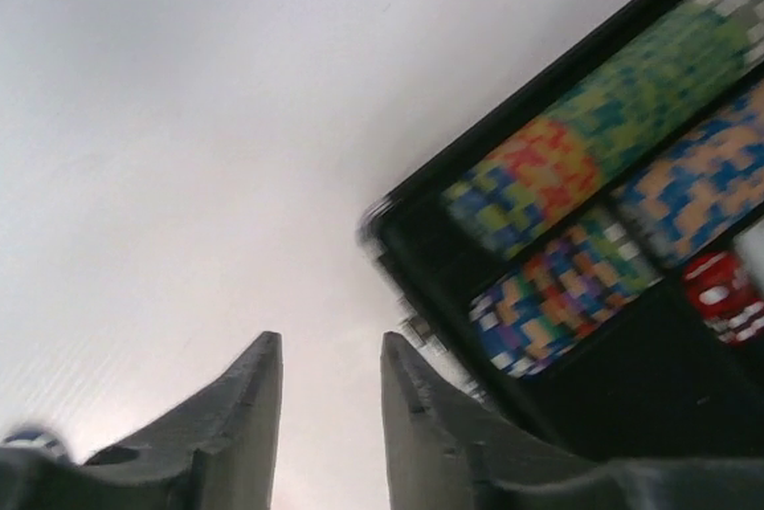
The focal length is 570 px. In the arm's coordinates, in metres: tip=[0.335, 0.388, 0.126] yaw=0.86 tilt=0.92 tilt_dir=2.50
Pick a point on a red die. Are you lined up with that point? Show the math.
Red die: pixel (719, 289)
Spot straight below the gripper: (353, 320)
Offset right in the image ≈ 0.148 m
Offset up in the image ≈ 0.015 m
Image right, in the arm's axes = (cos(yaw), sin(yaw)) = (cos(0.86), sin(0.86)) = (0.652, 0.758)
Image up, in the arm's axes = (-sin(yaw), cos(yaw)) = (-0.758, 0.652)
Move = offset right × image right + offset up × image up = 0.148 × (0.652, 0.758) + 0.015 × (-0.758, 0.652) = (0.085, 0.122) m
New position = tip + move = (0.335, 0.388) + (0.085, 0.122) = (0.420, 0.510) m
Distance to move = √(0.085² + 0.122²) = 0.149 m
Lined up (within 0.02 m)? 0.149 ≥ 0.02, so no
